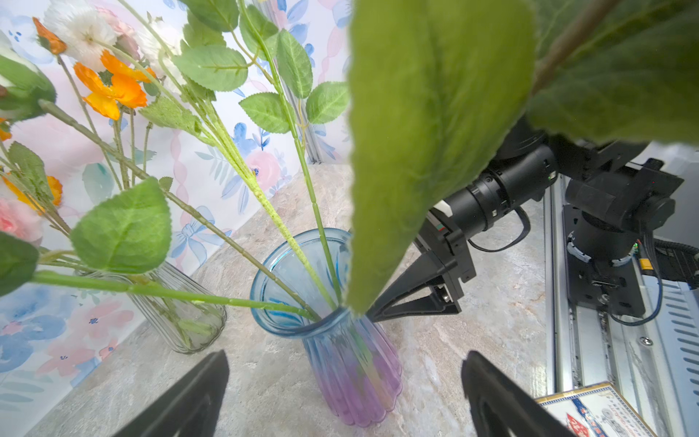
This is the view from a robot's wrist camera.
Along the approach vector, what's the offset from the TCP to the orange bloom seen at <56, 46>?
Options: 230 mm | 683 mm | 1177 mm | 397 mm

230 mm

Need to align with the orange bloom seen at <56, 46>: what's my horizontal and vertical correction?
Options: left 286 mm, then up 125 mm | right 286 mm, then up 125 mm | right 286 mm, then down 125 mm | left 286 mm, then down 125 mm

left 286 mm, then up 125 mm

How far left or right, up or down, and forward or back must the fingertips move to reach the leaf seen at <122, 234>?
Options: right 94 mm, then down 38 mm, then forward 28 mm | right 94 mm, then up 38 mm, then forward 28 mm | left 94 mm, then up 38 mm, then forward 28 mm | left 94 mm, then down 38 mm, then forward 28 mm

left 94 mm, then up 38 mm, then forward 28 mm

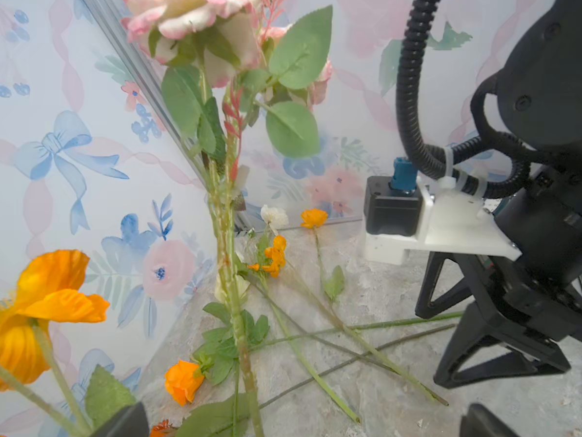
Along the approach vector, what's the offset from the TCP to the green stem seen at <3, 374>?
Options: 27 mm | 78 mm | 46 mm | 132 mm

46 mm

